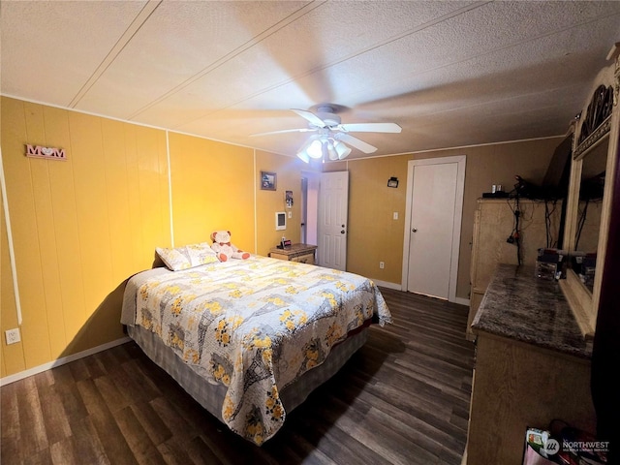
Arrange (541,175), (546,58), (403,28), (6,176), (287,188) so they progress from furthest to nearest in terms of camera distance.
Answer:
(287,188)
(541,175)
(6,176)
(546,58)
(403,28)

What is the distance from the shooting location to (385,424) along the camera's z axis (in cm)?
168

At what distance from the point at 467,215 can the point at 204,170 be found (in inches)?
145

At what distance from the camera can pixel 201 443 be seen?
5.06 ft

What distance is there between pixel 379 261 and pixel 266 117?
10.1 ft

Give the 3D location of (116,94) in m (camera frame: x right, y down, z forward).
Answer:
(-1.50, -1.07, 1.93)

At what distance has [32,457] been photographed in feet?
4.73

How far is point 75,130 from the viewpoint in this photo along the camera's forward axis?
89.1 inches

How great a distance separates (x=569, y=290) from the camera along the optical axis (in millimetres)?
1607

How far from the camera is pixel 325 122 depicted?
202 cm

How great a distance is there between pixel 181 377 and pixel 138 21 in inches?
87.4

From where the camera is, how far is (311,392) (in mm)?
1936

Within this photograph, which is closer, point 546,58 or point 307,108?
point 546,58

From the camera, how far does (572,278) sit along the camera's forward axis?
162 centimetres

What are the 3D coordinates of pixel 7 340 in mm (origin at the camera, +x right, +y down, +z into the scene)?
(-2453, 875, 2018)

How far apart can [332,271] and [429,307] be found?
187cm

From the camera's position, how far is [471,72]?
1.53 m

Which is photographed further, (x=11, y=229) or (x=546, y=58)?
(x=11, y=229)

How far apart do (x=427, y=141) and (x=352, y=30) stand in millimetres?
2519

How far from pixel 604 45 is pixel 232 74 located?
6.51 ft

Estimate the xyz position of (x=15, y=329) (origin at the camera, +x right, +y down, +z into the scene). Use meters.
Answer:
(-2.43, 0.80, 2.05)

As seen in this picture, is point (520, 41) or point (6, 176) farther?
point (6, 176)

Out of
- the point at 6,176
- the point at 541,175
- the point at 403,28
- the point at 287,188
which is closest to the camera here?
the point at 403,28
